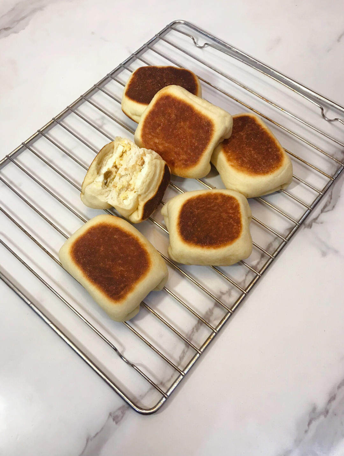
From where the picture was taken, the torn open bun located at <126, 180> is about forty-seven centimetres away.
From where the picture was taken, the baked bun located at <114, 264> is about forty-three centimetres away.
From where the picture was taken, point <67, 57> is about sixty centimetres away.
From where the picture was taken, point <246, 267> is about forty-seven centimetres away.
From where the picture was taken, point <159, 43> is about sixty centimetres away.
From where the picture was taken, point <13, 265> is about forty-eight centimetres away.
